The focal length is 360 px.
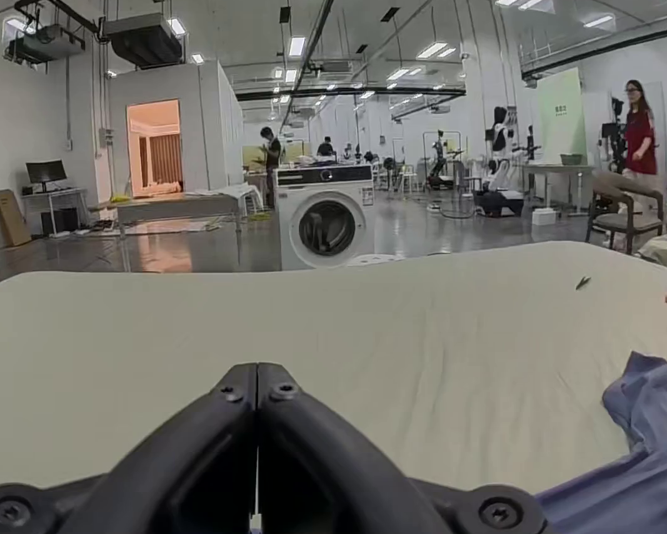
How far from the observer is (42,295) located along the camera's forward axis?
731 mm

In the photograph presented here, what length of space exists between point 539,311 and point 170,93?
7.222 m

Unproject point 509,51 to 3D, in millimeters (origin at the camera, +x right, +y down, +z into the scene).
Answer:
(4032, -4276, 6136)

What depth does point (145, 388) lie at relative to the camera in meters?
0.447

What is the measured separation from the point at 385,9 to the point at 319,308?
31.280ft

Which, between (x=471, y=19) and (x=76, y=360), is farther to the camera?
(x=471, y=19)

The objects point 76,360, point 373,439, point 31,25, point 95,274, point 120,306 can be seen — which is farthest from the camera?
point 31,25

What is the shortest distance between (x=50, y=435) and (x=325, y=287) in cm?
66.0

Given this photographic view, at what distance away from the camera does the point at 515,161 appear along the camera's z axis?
4792 millimetres

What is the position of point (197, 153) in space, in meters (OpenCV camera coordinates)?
(-2.630, -2.211, 6.329)

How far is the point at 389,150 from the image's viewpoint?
311.87 inches

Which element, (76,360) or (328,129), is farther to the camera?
(328,129)

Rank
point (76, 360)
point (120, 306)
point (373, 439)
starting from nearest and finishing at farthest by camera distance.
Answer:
point (373, 439), point (76, 360), point (120, 306)

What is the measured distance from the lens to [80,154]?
16.845ft

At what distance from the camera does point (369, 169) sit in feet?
6.981

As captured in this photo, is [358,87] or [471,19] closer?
[471,19]

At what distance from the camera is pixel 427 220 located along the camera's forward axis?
4.986m

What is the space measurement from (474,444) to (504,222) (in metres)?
4.754

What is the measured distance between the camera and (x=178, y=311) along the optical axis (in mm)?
716

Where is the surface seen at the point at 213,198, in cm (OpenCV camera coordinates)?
(-66.3, -37.9, 186.1)

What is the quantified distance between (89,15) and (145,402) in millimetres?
5657

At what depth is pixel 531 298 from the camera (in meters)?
0.722

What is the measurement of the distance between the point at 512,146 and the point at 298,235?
404.8cm
